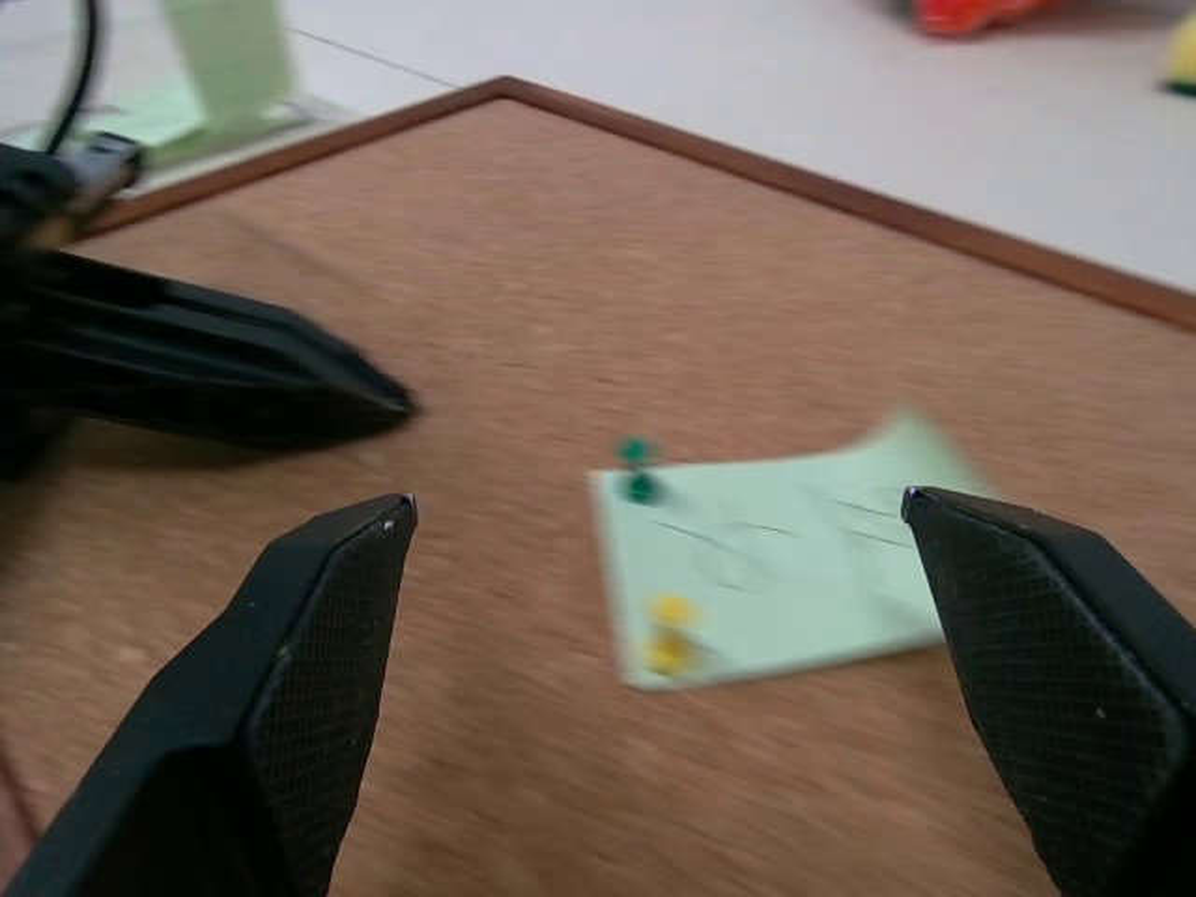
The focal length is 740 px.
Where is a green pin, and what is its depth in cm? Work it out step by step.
Position in the image: (641, 486)
Edge pixels: (635, 437), (642, 504)
Size in the image = sqrt((642 - 635)**2 + (504 - 437)**2) = 67 px
True size ~ 1.5 cm
Depth = focal length * true size / size in the image = 740 * 1.5 / 67 = 16.6 cm
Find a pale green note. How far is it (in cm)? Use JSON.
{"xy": [791, 552], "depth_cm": 14.4}
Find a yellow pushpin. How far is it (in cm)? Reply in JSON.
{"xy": [669, 653], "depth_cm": 12.8}
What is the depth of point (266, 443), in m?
0.166
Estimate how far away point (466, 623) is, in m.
0.133
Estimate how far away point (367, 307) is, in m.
0.211
